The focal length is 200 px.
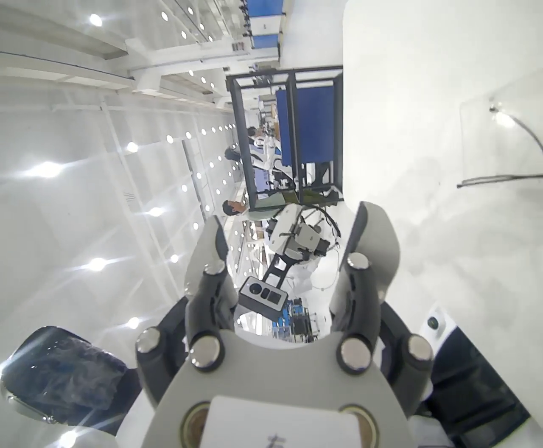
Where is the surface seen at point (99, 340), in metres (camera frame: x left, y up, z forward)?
(2.807, -1.941, 2.859)

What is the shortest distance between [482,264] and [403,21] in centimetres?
40.3

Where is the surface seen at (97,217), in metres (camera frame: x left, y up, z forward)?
(3.030, -0.033, 3.147)

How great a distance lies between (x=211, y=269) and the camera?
0.290 feet

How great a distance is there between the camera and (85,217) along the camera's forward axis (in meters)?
2.973

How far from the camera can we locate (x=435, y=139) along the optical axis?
299 millimetres

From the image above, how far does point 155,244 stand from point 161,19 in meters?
5.162

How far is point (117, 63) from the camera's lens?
11.937 feet

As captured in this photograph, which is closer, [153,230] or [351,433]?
[351,433]

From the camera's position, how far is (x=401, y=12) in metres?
0.325

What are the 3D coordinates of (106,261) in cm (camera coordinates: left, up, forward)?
(294.0, -77.9, 322.9)

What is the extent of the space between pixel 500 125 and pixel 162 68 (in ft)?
18.822

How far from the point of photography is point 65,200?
2.699 meters

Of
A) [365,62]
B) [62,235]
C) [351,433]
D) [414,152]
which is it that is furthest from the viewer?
[62,235]

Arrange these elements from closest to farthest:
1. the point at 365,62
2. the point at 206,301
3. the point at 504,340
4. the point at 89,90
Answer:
the point at 206,301 < the point at 504,340 < the point at 365,62 < the point at 89,90

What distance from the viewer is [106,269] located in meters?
3.199

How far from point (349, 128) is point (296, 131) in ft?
2.160

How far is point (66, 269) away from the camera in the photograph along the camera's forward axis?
2621mm

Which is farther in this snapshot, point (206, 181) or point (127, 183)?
point (206, 181)

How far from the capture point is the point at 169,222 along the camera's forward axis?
484.3cm

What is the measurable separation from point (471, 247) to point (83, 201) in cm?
430.4

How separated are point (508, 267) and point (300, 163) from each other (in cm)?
116.6

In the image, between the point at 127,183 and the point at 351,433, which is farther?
the point at 127,183
